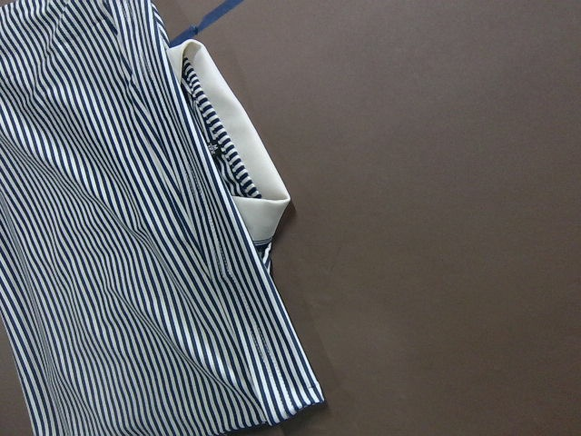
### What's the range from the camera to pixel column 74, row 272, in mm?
I'd estimate 395 millimetres.

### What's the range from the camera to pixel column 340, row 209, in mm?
I'd estimate 314 millimetres.

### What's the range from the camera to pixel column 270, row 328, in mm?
I'd estimate 320 millimetres.

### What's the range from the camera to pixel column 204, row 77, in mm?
I'd estimate 346 millimetres.

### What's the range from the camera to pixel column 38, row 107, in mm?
I'd estimate 406 millimetres.

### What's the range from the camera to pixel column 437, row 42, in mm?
I'd estimate 294 millimetres.

